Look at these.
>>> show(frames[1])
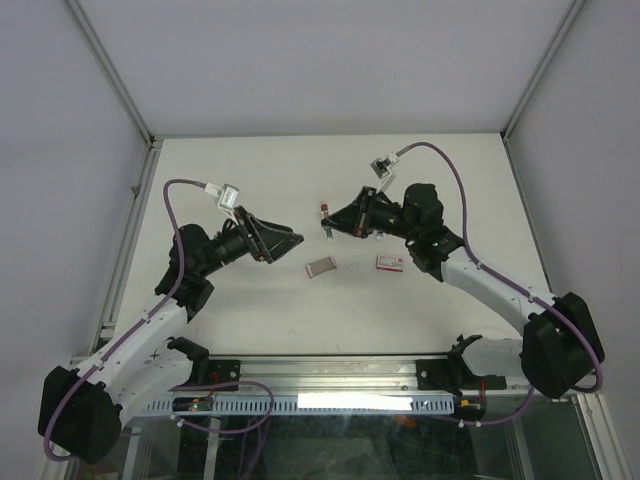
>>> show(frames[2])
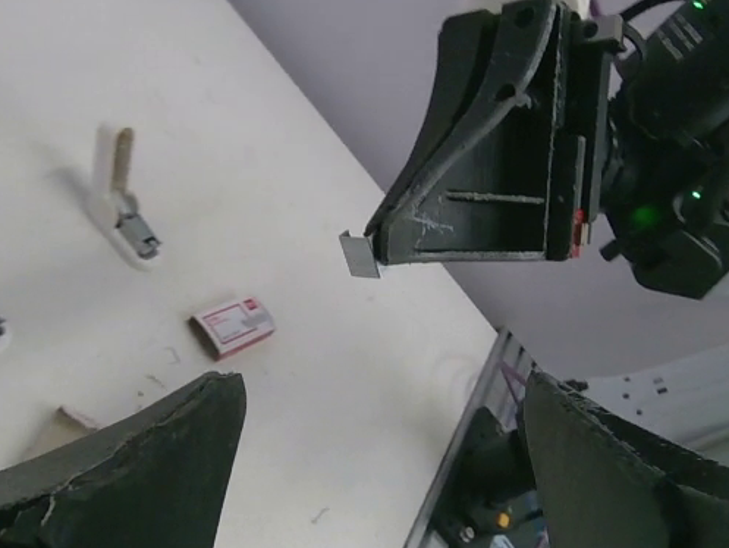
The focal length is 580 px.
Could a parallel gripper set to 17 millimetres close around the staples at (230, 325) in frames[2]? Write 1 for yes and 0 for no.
0
